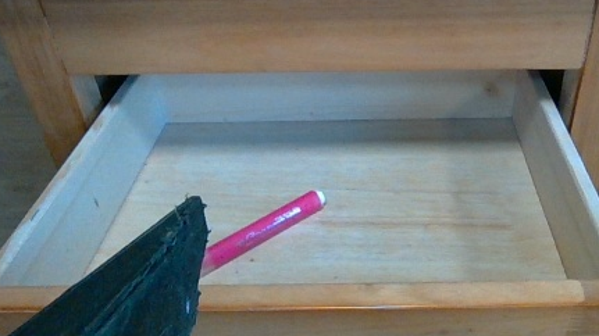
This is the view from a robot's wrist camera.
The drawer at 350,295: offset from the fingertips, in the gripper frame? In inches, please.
left 0.8 inches, down 5.3 inches and forward 3.6 inches
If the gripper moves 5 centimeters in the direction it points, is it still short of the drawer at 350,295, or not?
yes
